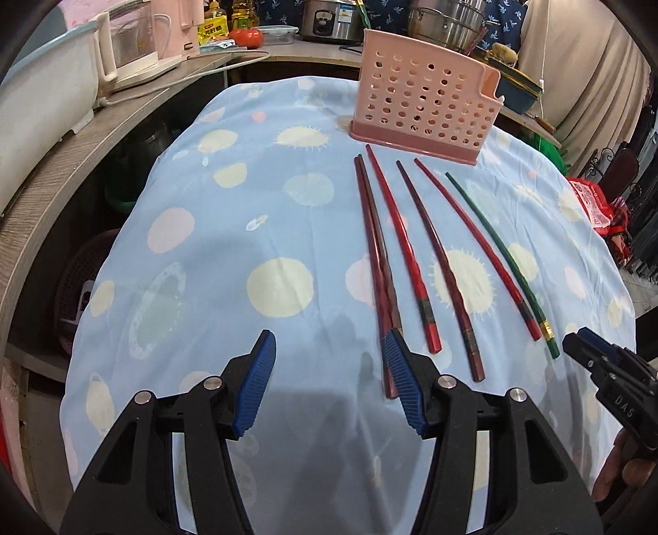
Between the pink holder at 424,107 and the desk at 230,231, the one lying at greater depth is the pink holder.
From the viewpoint of this photo, pixel 210,94 is 50 centimeters away.
Looking through the camera, pixel 491,213 is about 24 centimeters away.
The distance from the camera to pixel 538,284 is 20 centimeters.
The distance between the lens and pixel 193,347 is 14 centimeters.
